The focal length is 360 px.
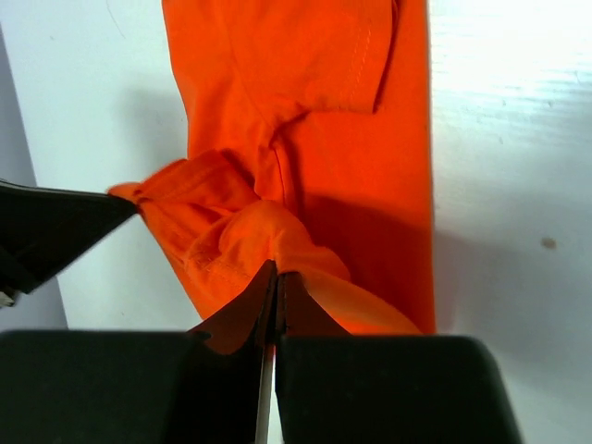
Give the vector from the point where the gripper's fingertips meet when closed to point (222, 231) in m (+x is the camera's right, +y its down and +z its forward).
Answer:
(-0.036, -0.014, 0.057)

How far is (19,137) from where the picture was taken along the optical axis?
0.601 metres

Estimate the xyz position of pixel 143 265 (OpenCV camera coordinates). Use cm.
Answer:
(-18.6, 4.6, 44.1)

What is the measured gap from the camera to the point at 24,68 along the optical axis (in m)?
0.504

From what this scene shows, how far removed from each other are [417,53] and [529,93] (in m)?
0.056

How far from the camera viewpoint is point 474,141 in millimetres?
180

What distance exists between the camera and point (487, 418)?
0.029 m

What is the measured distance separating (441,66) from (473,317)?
138 millimetres

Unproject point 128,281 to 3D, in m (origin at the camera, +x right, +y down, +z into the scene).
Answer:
(-0.226, 0.073, 0.483)

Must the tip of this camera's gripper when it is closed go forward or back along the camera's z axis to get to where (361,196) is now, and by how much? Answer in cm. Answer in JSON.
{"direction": "forward", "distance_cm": 7.4}

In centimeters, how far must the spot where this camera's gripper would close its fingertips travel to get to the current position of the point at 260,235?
3.7

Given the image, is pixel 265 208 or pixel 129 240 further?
pixel 129 240

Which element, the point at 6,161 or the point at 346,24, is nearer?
the point at 346,24

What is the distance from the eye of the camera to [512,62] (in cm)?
16.2

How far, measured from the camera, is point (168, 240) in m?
0.239

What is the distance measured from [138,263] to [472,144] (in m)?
0.400

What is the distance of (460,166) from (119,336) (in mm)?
190

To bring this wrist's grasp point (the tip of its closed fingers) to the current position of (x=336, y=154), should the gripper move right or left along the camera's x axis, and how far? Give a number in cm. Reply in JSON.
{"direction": "right", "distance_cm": 3.1}

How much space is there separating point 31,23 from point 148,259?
33.2cm

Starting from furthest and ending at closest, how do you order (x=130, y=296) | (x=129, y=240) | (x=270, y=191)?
1. (x=130, y=296)
2. (x=129, y=240)
3. (x=270, y=191)

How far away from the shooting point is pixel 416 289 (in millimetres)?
216

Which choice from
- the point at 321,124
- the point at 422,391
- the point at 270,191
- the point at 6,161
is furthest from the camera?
the point at 6,161

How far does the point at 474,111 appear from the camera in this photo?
0.177 metres

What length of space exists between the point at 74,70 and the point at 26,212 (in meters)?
0.271

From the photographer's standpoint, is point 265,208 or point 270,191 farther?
point 270,191

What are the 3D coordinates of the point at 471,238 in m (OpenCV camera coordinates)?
(0.094, 0.006, 0.194)

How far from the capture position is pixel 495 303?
0.196 m
